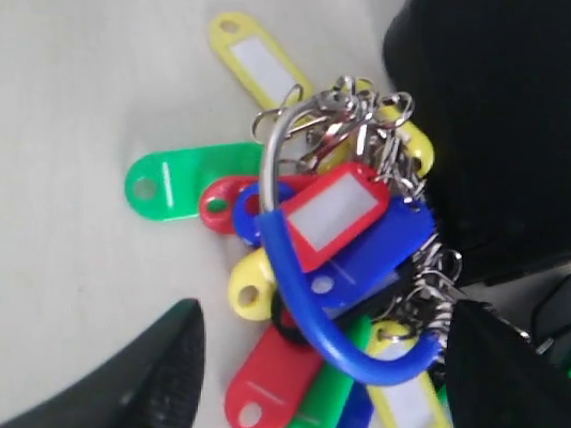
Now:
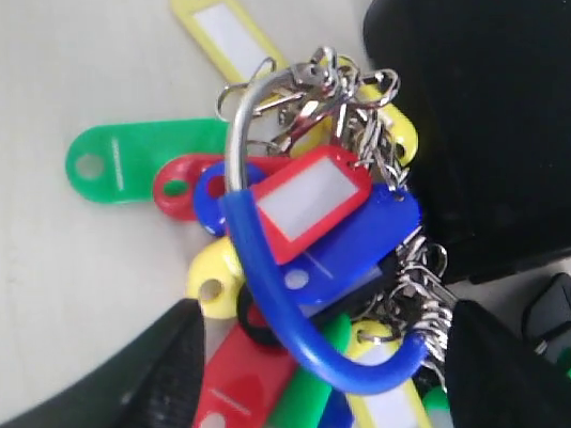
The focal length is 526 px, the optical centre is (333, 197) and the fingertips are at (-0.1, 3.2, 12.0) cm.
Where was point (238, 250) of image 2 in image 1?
[271, 260]
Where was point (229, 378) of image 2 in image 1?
[264, 372]
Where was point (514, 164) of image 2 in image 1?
[520, 175]
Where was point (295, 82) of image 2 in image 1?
[320, 109]
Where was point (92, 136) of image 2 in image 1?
[146, 162]
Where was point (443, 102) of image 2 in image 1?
[456, 118]
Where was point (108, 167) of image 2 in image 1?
[160, 189]
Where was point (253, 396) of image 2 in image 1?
[286, 388]
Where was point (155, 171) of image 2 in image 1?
[200, 191]
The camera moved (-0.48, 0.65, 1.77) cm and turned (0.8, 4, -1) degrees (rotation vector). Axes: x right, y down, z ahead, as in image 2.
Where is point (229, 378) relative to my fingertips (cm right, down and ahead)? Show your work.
Match in image 1: (264, 372)
Lens distortion: small
With the camera's turn undone = (264, 372) rotated by (-0.8, -4, 1) degrees = (223, 381)
Parallax in x = 223 − 229 = -6 px, too small to triangulate
Estimated depth ≈ 13.0 cm
Right of the camera = (x − centre x) × depth ÷ focal length = (229 − 333) × 13.0 ÷ 526 = -2.6 cm
Down from the camera = (y − centre y) × depth ÷ focal length = (378 − 197) × 13.0 ÷ 526 = 4.5 cm
Offset = (right, down, depth) − fingertips = (-2.6, 4.5, 13.0) − (-0.1, 3.2, 12.0) = (-2.5, 1.3, 1.0) cm
Between the fingers? maybe
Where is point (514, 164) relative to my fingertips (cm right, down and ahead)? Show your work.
Match in image 1: (520, 175)
Lens distortion: small
With the camera's turn undone = (520, 175) rotated by (-0.8, -4, 1) degrees = (480, 186)
Parallax in x = 480 − 514 = -34 px
Pixels from centre = 480 − 333 = 147 px
Depth = (focal length × move right − pixels from centre × move ahead) ÷ parallax = (526 × (-0.48) − 147 × 1.77) ÷ (-34) = (-252.48 − 260.19) ÷ (-34) = -512.67 ÷ (-34) = 15.1 cm
Right of the camera = (x − centre x) × depth ÷ focal length = (514 − 333) × 15.1 ÷ 526 = 5.2 cm
Down from the camera = (y − centre y) × depth ÷ focal length = (164 − 197) × 15.1 ÷ 526 = -0.9 cm
Offset = (right, down, depth) − fingertips = (5.2, -0.9, 15.1) − (-0.1, 3.2, 12.0) = (5.3, -4.1, 3.1) cm
Between the fingers? no
